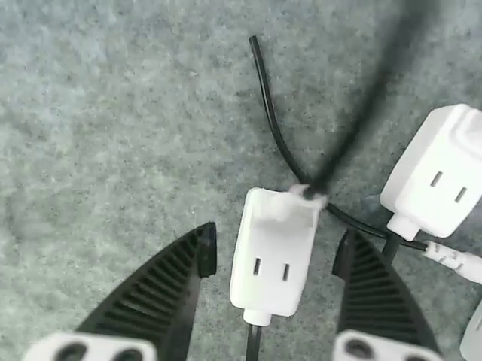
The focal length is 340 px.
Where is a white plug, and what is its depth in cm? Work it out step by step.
Location: (279, 221)
Edges: (258, 325), (287, 192)
Size in the image = √((287 - 258)² + (325 - 192)²) = 136 px
Actual size ≈ 5.8 cm
Distance from the camera = focal length × actual size / size in the image = 340 × 5.8 / 136 = 14.5 cm
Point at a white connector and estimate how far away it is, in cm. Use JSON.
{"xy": [465, 263], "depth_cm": 14.9}
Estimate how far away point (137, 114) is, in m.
0.155
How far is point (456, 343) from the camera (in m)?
0.162
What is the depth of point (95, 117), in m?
0.156
